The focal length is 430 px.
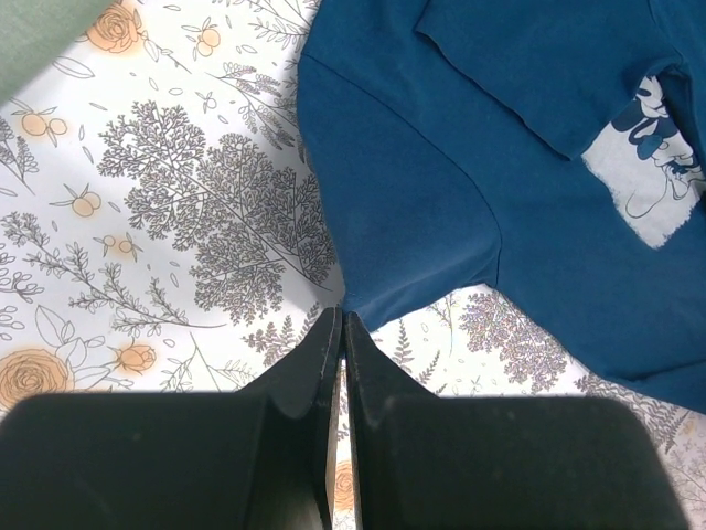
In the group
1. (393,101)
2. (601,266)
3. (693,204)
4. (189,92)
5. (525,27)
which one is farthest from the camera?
(693,204)

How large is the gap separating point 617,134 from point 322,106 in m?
0.247

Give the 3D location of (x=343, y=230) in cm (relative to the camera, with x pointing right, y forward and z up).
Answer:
(0.0, 27.0, 2.4)

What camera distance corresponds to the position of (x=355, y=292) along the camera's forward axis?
272mm

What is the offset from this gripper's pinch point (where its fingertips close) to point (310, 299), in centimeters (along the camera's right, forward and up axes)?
(-2.1, 13.9, -0.2)

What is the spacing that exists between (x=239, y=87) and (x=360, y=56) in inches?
3.09

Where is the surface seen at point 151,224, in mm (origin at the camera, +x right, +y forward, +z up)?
(-112, 251, 26)

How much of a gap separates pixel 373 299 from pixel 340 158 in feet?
0.302

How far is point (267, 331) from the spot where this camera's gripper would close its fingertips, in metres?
0.143

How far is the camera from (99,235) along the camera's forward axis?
0.244m

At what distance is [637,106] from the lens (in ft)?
1.111

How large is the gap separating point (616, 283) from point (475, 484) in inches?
16.00

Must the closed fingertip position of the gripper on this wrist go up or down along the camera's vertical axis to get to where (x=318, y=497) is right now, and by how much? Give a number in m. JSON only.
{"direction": "down", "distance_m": 0.018}

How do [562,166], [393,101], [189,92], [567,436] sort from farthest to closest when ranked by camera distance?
[562,166], [393,101], [189,92], [567,436]

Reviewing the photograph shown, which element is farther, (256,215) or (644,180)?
(644,180)

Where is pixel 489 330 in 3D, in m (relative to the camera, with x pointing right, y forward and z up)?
(0.113, 0.337, -0.048)

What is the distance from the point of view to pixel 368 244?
273 millimetres

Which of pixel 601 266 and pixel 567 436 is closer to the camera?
pixel 567 436

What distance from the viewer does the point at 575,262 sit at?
13.78 inches

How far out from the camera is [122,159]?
0.242m

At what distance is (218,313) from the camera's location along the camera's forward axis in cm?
27.1

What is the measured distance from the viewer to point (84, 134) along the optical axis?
0.769 feet

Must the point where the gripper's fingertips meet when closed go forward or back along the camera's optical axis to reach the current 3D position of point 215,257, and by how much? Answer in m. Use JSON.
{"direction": "forward", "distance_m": 0.116}

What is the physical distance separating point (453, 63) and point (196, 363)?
10.24 inches

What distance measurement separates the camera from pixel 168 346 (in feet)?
0.866

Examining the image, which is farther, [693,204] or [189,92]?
[693,204]

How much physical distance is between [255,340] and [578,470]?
0.263m
